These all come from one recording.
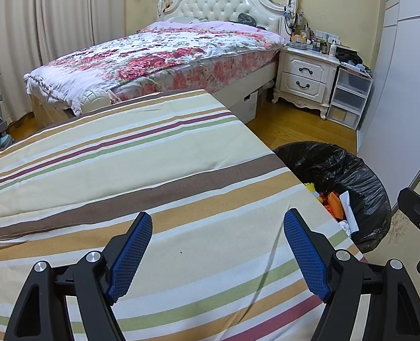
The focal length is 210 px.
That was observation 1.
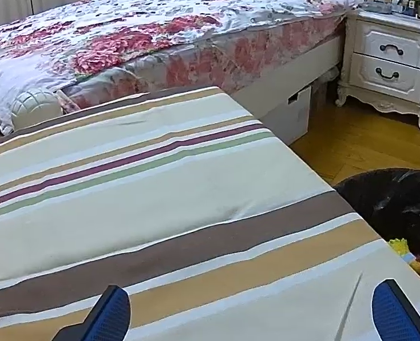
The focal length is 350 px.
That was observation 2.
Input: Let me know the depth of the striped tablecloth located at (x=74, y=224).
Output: 10.5in
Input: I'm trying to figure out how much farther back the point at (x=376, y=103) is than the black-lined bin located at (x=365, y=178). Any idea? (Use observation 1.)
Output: 27.9in
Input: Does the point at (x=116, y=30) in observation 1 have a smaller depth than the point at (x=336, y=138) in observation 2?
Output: no
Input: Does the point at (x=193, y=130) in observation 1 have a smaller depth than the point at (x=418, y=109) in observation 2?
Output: yes
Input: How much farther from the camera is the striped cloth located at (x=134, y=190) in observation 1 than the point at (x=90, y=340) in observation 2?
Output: 5.9in
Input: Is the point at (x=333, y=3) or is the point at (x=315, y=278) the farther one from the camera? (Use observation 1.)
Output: the point at (x=333, y=3)
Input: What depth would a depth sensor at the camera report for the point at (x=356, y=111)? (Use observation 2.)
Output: 70.7in
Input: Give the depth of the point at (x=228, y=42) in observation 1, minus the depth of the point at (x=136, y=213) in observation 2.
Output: 31.7in
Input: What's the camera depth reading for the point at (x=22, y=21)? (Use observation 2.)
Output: 61.9in
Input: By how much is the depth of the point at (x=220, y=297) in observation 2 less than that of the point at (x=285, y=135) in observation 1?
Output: 48.4in
